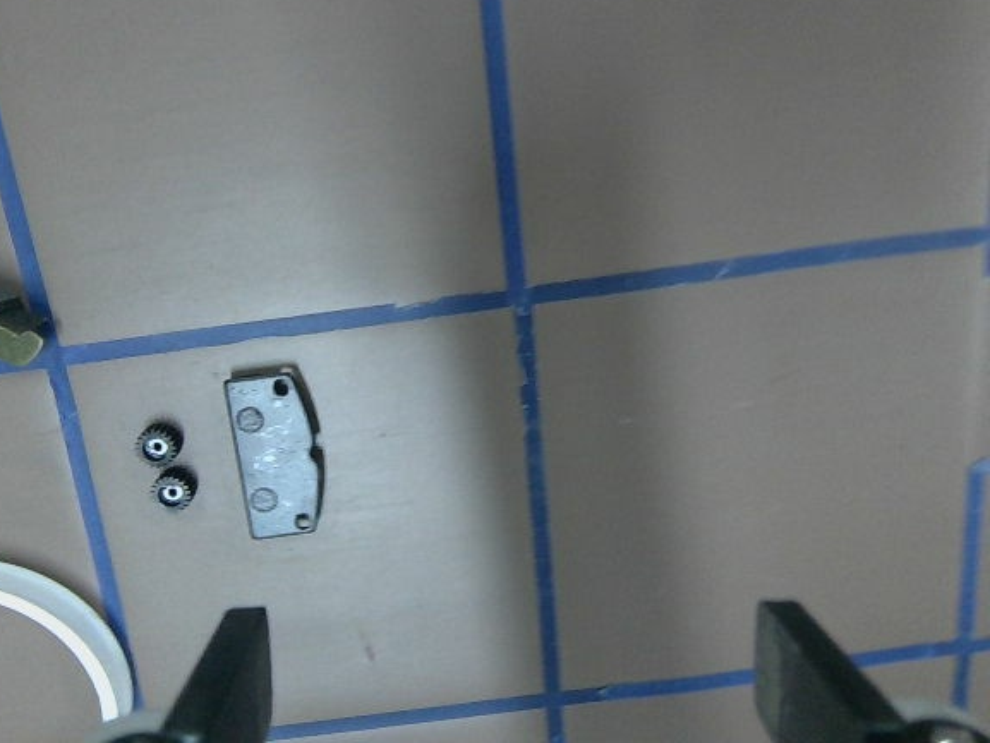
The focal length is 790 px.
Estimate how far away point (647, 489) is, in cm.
49.2
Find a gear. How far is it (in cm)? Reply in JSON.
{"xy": [175, 486], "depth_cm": 48.0}
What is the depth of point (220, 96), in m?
0.44
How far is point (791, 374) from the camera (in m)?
0.48
